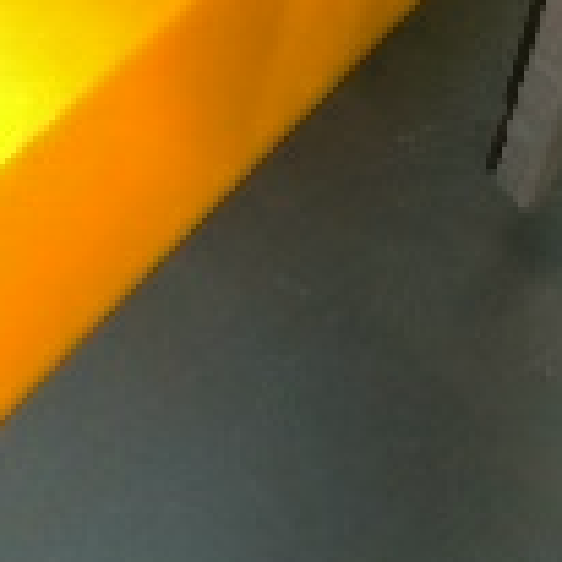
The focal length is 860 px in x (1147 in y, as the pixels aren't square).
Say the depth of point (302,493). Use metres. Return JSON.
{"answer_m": 0.13}
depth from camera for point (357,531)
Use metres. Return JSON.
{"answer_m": 0.12}
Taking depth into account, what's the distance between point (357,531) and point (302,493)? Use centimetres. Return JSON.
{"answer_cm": 1}
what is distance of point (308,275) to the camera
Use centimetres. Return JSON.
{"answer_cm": 14}
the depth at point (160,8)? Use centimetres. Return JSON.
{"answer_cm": 12}
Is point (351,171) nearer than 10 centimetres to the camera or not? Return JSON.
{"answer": false}
